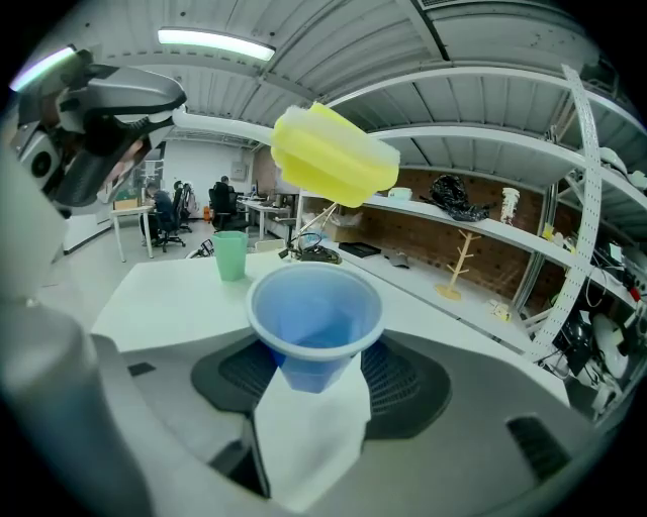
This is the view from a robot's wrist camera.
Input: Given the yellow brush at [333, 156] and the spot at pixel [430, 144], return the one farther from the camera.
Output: the spot at pixel [430, 144]
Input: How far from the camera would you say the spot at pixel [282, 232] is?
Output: approx. 321.3 cm
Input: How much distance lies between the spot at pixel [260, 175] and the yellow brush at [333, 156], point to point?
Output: approx. 521.7 cm
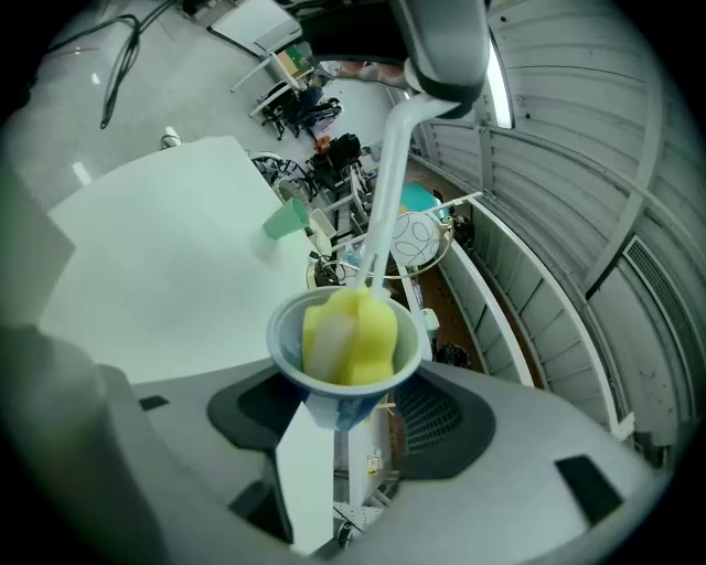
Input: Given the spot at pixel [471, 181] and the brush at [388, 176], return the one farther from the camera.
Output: the spot at pixel [471, 181]
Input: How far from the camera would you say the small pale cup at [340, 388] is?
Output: approx. 5.2 cm
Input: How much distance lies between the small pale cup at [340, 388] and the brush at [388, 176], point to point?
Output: approx. 7.9 cm
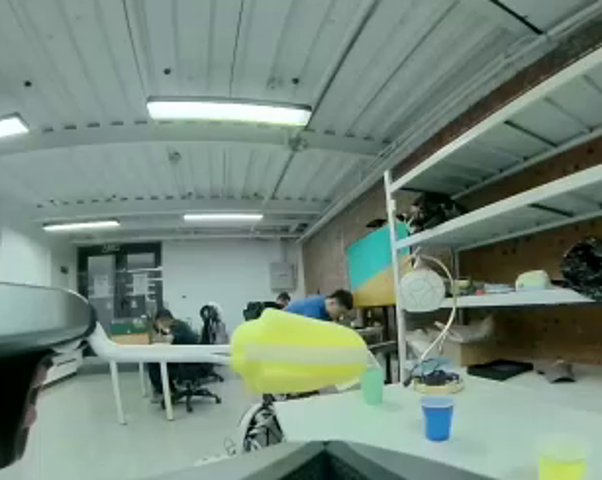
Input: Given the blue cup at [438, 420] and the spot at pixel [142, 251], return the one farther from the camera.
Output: the spot at pixel [142, 251]
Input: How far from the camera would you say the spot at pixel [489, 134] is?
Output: approx. 138.8 cm
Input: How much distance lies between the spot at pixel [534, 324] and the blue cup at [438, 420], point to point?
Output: approx. 167.7 cm
